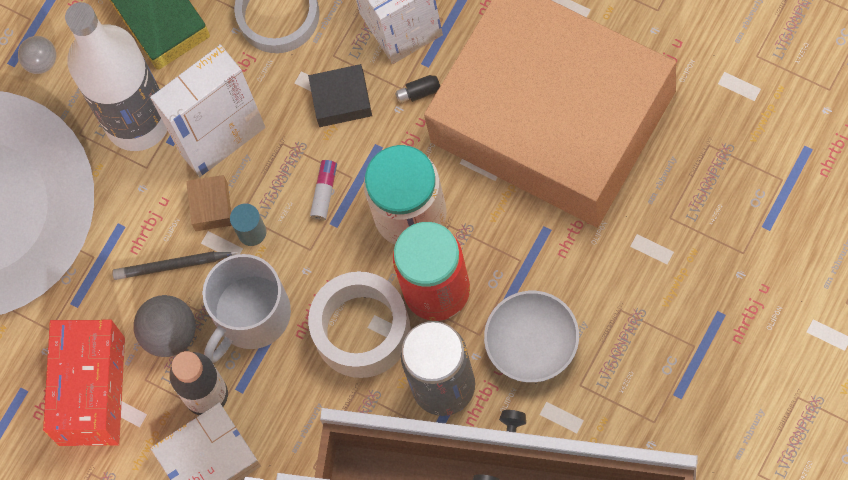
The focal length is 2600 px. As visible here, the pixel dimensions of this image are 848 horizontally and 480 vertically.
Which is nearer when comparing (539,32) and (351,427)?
(351,427)

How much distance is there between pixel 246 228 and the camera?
2.794 m

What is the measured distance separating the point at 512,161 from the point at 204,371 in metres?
0.394

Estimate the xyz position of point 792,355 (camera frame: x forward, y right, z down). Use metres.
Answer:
(2.753, 0.391, 0.122)

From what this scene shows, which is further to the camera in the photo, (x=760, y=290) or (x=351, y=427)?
(x=760, y=290)

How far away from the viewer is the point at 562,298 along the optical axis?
2.794 metres

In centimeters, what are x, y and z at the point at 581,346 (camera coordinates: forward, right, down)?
(277.6, 16.8, 11.4)

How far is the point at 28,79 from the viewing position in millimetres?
2925

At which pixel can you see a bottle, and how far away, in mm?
(114, 80), 2703 mm

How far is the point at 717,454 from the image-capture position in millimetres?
2728

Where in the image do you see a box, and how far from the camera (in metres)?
[84, 383], 2.735 metres

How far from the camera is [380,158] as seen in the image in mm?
2728

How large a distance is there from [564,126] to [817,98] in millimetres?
295

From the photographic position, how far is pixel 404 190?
271.5cm

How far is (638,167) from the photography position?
283.1cm

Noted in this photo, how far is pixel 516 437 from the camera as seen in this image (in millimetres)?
2561

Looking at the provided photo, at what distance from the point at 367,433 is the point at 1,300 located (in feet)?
1.600

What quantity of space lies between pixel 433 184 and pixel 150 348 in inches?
13.85
